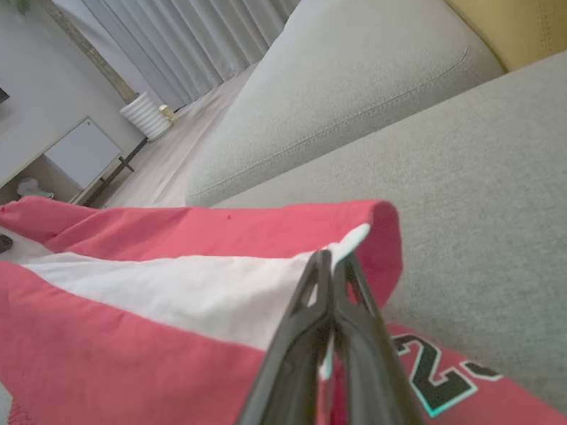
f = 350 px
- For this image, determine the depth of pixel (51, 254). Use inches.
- That's 9.0 inches.
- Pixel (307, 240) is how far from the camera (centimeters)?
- The camera is 14.4 centimeters from pixel (307, 240).
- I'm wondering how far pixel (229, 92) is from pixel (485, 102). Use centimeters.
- I'd say 320.9 centimeters.
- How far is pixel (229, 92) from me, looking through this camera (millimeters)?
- About 3256 millimeters from the camera.
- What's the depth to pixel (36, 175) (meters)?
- Estimated at 2.519 meters.
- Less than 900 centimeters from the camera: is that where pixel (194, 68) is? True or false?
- true
